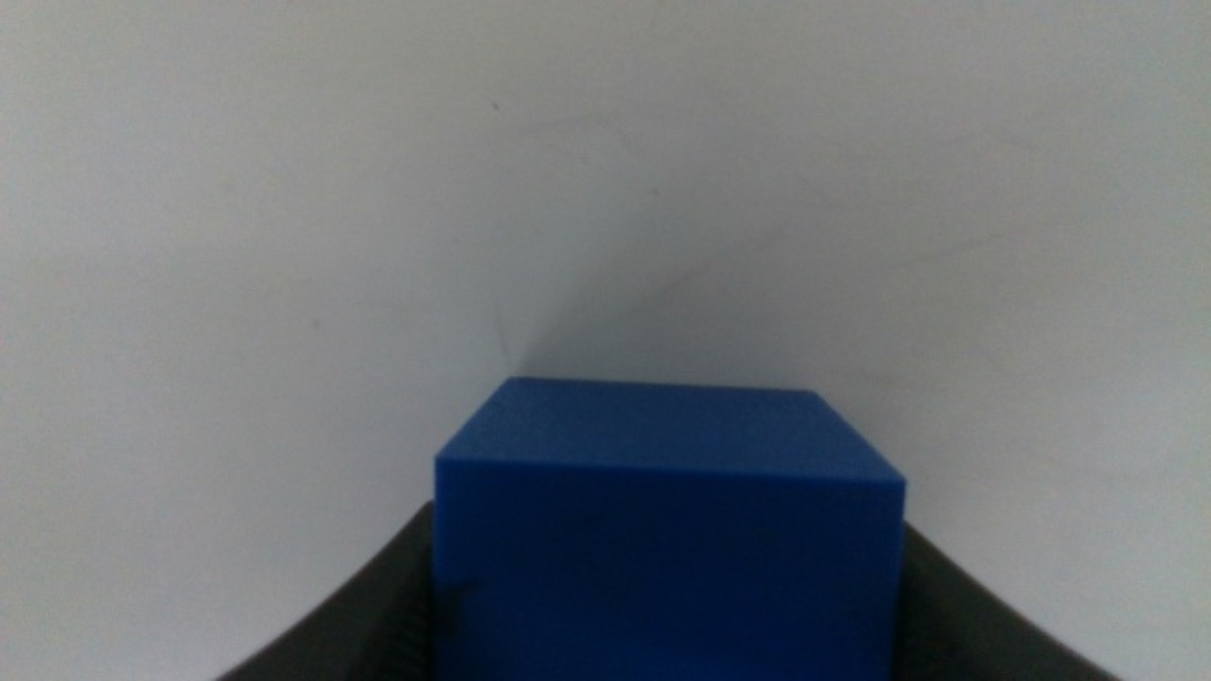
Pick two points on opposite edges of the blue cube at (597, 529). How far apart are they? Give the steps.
True span ≈ 5.2 cm
Opposite edges: (434, 529), (901, 529)
Span in the image = 901 - 434 = 467 px
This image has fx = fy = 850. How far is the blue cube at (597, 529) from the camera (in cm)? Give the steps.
Depth = focal length * true span / span in the image = 850 * 5.2 / 467 = 9.5 cm
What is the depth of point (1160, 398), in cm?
14.2
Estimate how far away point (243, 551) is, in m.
0.151
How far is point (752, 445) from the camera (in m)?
0.106
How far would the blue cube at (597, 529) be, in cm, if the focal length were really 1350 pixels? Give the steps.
Depth = focal length * true span / span in the image = 1350 * 5.2 / 467 = 15.0 cm
